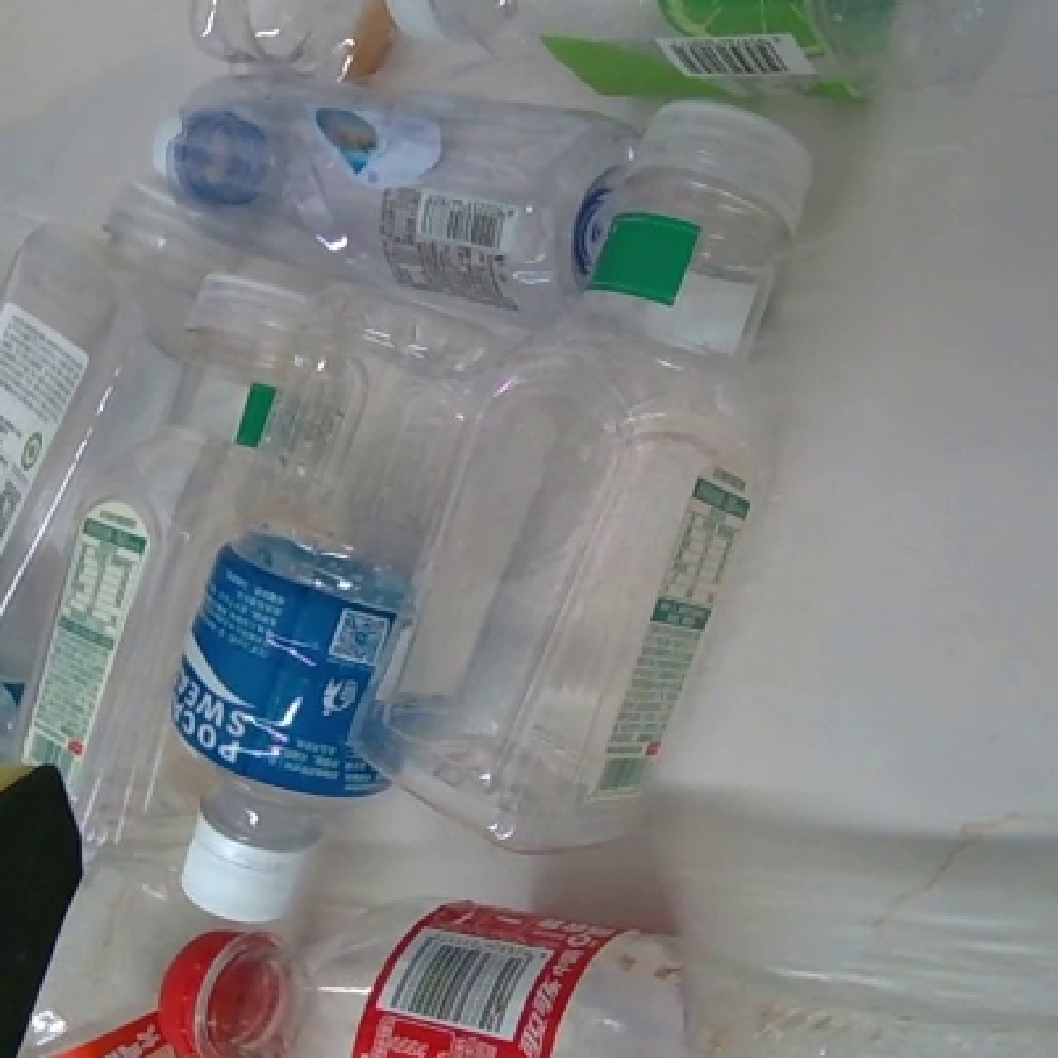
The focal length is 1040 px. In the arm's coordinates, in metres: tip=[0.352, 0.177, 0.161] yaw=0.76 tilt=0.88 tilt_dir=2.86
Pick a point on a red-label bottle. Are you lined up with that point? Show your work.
Red-label bottle: pixel (490, 980)
Spot straight below the gripper: (935, 771)
Error right in the picture ~ -0.078 m
Error up in the picture ~ -0.039 m
Picture right, in the arm's axes = (cos(yaw), sin(yaw)) = (cos(0.76), sin(0.76)) = (0.725, 0.689)
Picture up, in the arm's axes = (-sin(yaw), cos(yaw)) = (-0.689, 0.725)
Move = error right * picture right + error up * picture up = -0.078 * (0.725, 0.689) + (-0.039) * (-0.689, 0.725) = (-0.030, -0.082) m
Target = tip + move = (0.352, 0.177) + (-0.030, -0.082) = (0.322, 0.095) m
Distance to move = sqrt((-0.030)**2 + (-0.082)**2) = 0.087 m
Lined up (within 0.02 m)? 0.087 >= 0.02, so no
